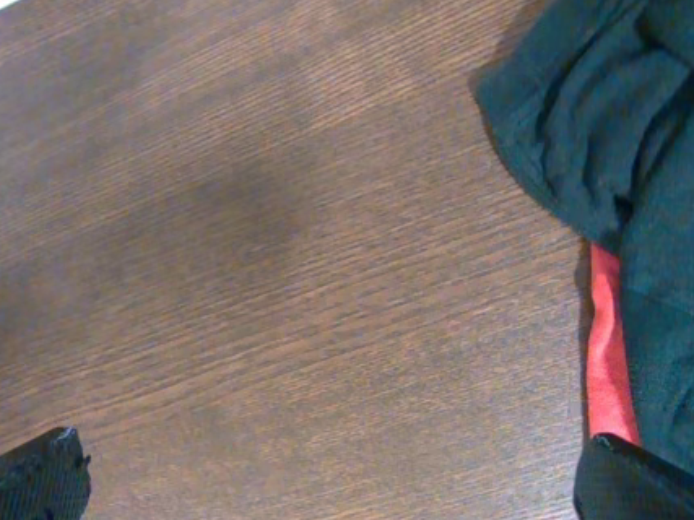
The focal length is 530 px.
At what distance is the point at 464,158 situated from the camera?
0.796 feet

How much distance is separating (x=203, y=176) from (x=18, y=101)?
129 millimetres

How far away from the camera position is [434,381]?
9.12 inches

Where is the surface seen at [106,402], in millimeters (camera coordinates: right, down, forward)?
(-121, 72, 261)

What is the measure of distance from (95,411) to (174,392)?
46mm

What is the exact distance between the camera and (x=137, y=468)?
25.3 centimetres

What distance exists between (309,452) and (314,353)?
1.75 inches

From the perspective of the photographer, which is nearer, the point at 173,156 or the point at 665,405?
the point at 665,405

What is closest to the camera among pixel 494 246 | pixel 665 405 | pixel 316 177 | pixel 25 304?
pixel 665 405

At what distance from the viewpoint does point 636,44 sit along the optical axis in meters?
0.222

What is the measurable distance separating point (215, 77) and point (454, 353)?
0.602ft

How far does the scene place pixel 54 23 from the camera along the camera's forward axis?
29.9 centimetres

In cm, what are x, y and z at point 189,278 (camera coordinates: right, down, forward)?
(-7.9, 0.9, 26.1)

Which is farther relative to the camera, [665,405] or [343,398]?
[343,398]

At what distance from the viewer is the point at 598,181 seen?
0.700 ft

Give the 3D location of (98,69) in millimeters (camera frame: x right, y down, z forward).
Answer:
(-138, -106, 289)

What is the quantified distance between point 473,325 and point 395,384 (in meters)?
0.043

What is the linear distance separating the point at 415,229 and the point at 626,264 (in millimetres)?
87

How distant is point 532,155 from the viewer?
227 millimetres

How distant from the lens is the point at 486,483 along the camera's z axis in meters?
0.222

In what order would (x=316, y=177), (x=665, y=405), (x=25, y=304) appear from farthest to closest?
(x=25, y=304), (x=316, y=177), (x=665, y=405)

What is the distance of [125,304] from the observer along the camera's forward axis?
0.266 m
